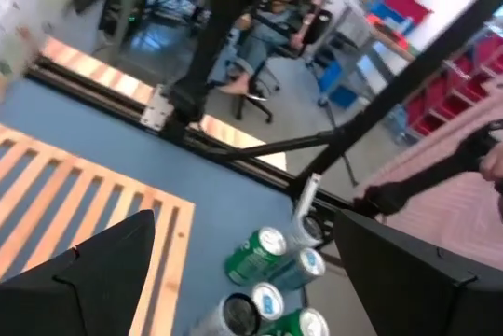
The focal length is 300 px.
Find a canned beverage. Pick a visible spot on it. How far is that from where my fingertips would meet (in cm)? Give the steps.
Where the fingertips would meet: at (245, 223), depth ≈ 11.0 cm
Canned beverage: at (258, 255), depth ≈ 51.9 cm
Forward = object depth − fingertip depth = 51.9 − 11.0 = 40.9 cm
Right of the fingertips ≈ 6.1 cm
Down from the fingertips ≈ 12.6 cm
Distance = √(forward² + right² + down²) = √(40.9² + 6.1² + 12.6²) = 43.2 cm
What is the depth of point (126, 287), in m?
0.08
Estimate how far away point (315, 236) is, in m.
0.56
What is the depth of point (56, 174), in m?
0.36
